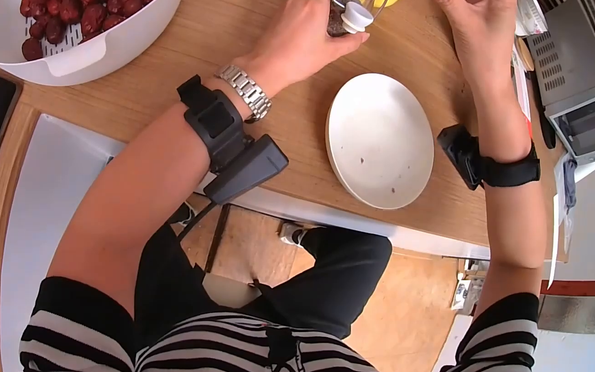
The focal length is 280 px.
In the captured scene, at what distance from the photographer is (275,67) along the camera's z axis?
206 millimetres

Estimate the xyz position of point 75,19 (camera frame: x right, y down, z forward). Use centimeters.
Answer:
(-22.5, -16.7, 18.3)

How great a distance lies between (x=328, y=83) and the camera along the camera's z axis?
301mm

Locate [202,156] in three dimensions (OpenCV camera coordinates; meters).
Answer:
(-0.072, -0.022, 0.204)

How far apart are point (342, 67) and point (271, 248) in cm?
82.0

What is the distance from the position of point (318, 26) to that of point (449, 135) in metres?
0.16

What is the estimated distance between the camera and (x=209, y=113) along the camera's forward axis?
0.19m

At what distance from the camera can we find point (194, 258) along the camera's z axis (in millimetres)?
922

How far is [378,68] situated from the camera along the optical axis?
1.079 ft

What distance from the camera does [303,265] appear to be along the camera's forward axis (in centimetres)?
109.3

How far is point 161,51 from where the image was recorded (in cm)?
23.4

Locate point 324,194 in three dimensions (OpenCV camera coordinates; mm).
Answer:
(28, 9, 286)

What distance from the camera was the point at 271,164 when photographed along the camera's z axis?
0.732 feet

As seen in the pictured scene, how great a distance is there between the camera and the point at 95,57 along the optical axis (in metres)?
0.13
